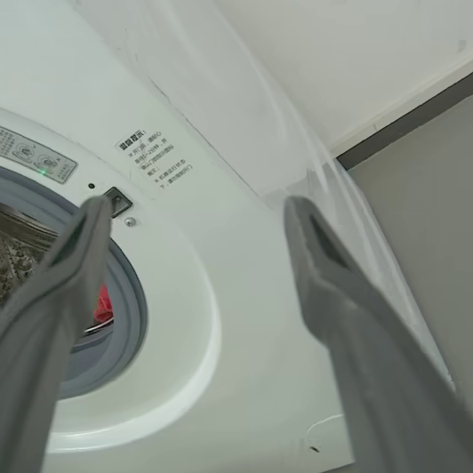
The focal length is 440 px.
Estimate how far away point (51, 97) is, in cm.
28.6
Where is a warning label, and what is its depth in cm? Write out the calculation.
Location: (151, 152)
Edges: (133, 133), (178, 179)
Size in the image = sqrt((178 - 133)^2 + (179 - 133)^2) = 64 px
Real size: about 4.5 cm
Distance = focal length * real size / size in the image = 440 * 4.5 / 64 = 30.9 cm
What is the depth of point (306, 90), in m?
0.91
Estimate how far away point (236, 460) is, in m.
0.54
